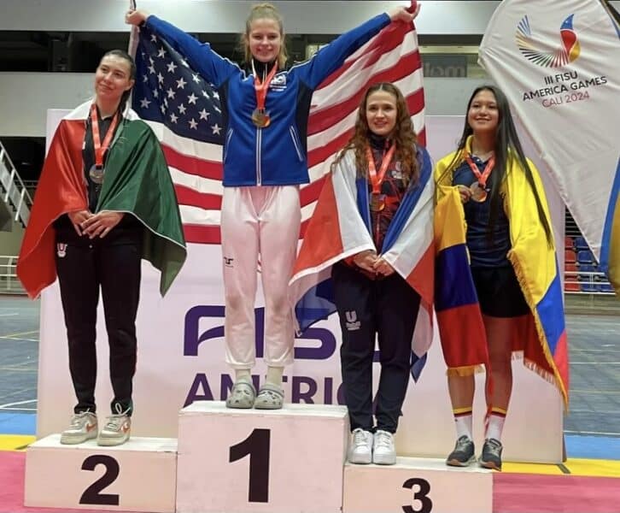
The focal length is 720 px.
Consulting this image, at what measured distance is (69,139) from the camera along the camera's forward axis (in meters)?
2.70

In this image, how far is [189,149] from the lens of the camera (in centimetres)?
371

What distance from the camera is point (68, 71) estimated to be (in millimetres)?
16219

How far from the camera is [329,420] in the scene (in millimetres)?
2479

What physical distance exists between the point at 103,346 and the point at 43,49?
1673 cm

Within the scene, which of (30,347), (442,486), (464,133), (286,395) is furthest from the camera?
(30,347)

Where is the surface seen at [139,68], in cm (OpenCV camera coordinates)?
(-78, -85, 327)

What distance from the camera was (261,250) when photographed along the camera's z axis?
2705mm

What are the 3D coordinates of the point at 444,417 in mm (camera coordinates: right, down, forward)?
(687, 823, 3666)

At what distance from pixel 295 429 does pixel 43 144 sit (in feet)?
60.7

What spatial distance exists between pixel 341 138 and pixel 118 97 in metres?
1.16

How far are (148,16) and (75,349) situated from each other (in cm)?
140

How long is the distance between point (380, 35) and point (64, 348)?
226 cm

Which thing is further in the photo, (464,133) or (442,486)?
(464,133)

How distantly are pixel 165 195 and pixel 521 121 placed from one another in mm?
1894

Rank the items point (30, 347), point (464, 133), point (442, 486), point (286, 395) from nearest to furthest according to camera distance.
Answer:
point (442, 486), point (464, 133), point (286, 395), point (30, 347)

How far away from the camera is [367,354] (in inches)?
101

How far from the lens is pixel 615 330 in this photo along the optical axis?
36.2ft

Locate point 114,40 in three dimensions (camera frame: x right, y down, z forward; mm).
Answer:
(-4420, -4884, 16250)

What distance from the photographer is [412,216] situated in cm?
255

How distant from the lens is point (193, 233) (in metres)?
3.75

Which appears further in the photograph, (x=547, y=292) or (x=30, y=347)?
(x=30, y=347)

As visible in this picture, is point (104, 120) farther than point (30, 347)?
No
